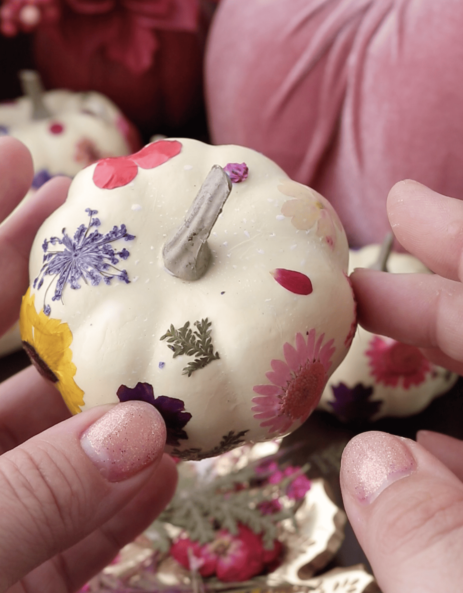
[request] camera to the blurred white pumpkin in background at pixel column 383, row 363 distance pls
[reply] 29.6cm or so.
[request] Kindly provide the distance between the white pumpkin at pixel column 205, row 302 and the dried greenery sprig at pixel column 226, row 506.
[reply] ~9.8cm
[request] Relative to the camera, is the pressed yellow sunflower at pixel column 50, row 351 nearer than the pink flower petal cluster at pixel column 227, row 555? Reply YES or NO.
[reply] YES.
